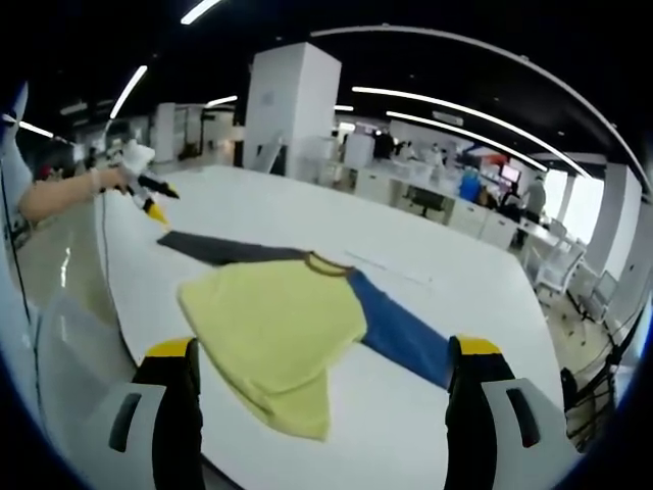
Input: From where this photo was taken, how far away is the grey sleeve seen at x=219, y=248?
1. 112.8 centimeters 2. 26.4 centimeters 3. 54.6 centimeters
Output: 3.
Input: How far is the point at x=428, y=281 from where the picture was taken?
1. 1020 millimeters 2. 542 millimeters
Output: 2.
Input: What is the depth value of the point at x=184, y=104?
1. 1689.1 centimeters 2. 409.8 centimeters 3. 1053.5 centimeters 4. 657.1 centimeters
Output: 2.
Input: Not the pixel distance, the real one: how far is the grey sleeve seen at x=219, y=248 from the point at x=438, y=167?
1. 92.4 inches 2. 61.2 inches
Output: 1.
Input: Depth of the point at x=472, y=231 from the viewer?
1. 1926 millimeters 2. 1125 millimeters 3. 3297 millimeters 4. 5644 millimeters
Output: 1.
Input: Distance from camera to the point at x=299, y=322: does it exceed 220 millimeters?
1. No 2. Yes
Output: 2.
